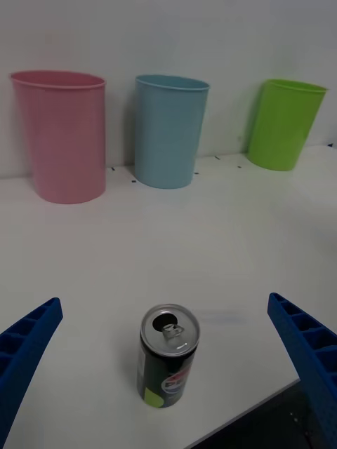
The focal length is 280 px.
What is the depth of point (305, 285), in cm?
43.4
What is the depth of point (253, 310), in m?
0.39
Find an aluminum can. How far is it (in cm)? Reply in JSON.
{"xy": [168, 354], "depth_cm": 22.2}
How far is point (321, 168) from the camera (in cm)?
87.0
